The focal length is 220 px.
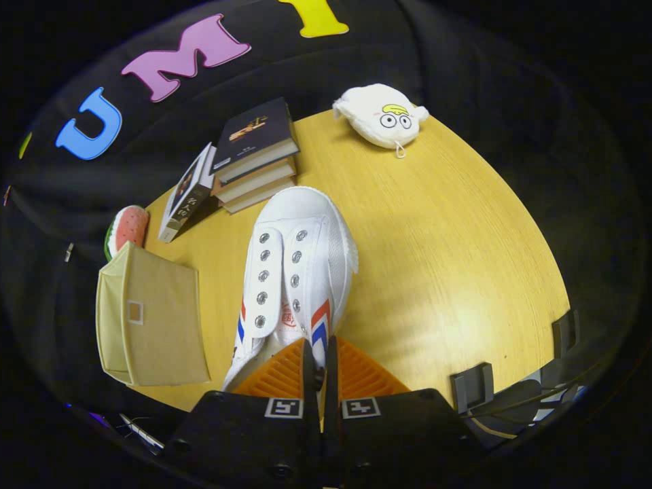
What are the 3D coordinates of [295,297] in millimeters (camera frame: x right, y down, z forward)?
(-20, 40, 141)

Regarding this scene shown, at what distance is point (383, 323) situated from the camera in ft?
0.903

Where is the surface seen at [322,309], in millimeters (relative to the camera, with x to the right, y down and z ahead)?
(-2, 46, 133)

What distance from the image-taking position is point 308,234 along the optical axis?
0.512 feet

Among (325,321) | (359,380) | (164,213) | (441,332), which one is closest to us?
(359,380)

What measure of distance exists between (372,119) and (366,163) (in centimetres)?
10.6

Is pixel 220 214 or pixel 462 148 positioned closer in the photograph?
pixel 462 148

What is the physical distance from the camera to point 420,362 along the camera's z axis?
0.764 ft

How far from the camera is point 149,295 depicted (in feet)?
0.905

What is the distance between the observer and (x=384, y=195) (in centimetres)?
36.9

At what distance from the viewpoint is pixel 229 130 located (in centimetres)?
44.4

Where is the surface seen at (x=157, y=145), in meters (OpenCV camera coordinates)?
(-0.606, -0.425, 0.554)

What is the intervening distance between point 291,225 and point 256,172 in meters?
0.272

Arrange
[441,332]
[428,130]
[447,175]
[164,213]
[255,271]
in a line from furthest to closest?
[164,213]
[428,130]
[447,175]
[441,332]
[255,271]

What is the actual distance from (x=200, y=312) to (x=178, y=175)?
2.194ft

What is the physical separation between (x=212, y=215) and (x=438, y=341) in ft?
1.799

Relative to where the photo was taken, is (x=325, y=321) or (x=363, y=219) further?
(x=363, y=219)

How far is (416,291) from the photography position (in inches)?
11.04

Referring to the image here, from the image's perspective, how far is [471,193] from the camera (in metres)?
0.317

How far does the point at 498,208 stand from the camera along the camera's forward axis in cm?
29.1

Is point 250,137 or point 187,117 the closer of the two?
point 250,137

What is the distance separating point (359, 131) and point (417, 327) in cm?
41.0

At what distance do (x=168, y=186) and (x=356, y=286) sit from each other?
34.87 inches
